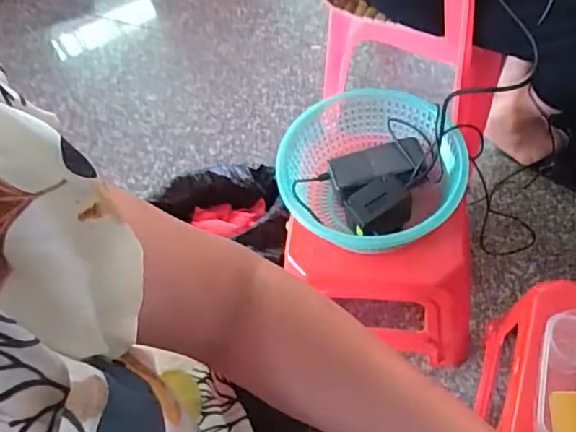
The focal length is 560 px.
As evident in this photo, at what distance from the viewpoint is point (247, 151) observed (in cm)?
122.6

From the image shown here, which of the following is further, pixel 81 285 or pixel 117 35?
pixel 117 35

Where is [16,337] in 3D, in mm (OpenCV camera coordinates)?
(-96, 44, 220)

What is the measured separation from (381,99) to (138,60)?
34.72 inches

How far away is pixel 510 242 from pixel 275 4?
877mm

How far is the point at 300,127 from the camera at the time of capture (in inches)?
30.17

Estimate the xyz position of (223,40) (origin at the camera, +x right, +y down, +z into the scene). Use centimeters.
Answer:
(-15.3, -44.5, 146.7)

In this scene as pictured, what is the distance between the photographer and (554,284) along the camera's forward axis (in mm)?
687

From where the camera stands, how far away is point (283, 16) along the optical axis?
1455 mm

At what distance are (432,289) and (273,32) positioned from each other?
95.7 cm

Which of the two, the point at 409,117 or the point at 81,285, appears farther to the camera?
the point at 409,117

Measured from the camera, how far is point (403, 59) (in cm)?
128.3

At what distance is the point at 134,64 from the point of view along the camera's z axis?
1460mm

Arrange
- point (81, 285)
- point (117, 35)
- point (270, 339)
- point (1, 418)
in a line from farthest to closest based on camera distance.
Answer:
point (117, 35) → point (270, 339) → point (81, 285) → point (1, 418)

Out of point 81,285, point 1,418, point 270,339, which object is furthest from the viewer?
point 270,339

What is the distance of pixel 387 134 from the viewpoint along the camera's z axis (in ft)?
2.63

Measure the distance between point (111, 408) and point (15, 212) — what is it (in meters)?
0.09

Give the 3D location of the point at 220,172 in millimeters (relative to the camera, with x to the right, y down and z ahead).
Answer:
(-112, -77, 1019)

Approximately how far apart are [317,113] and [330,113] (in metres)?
0.02

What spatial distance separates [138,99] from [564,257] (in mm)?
1003

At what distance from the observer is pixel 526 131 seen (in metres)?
1.00

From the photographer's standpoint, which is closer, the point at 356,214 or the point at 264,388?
the point at 264,388

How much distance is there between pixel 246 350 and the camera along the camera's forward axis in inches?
13.55
